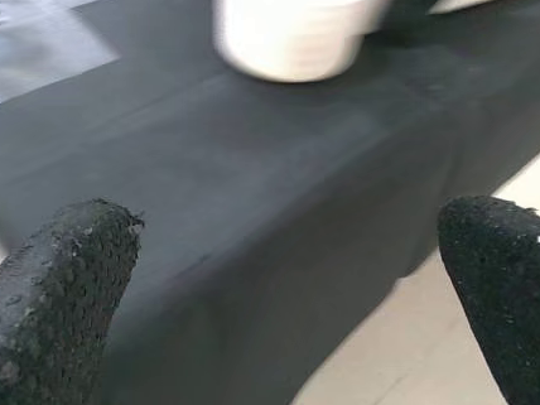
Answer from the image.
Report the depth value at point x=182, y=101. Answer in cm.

23.6 cm.

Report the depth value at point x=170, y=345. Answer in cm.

18.5 cm.

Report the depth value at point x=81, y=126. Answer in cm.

21.9 cm.

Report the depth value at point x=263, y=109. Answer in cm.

24.0 cm.

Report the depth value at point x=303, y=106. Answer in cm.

24.4 cm.

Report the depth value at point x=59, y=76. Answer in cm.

23.5 cm.

